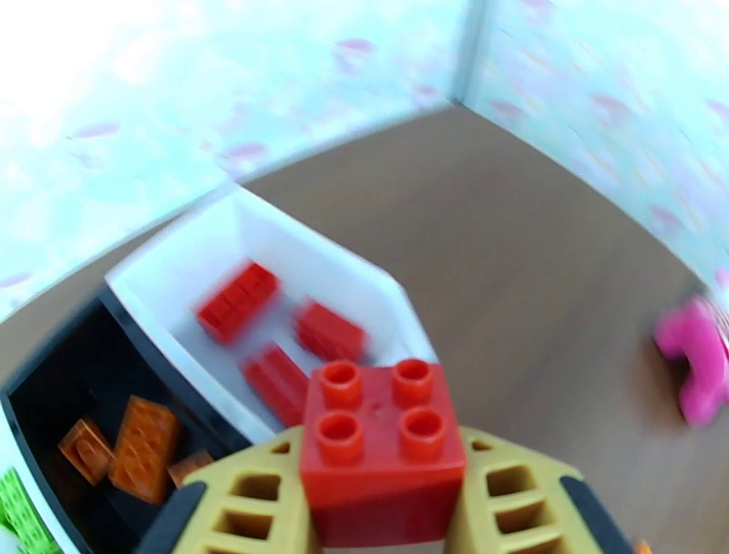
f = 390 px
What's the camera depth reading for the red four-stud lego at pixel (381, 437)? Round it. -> 6 centimeters
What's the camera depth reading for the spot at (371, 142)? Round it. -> 46 centimeters
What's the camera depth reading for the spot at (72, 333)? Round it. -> 17 centimeters
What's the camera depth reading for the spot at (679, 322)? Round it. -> 27 centimeters
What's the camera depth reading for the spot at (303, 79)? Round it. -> 40 centimeters
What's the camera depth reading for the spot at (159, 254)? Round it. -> 22 centimeters
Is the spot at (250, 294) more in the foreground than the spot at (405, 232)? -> yes
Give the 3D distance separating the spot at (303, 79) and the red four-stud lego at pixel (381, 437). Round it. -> 42 centimeters
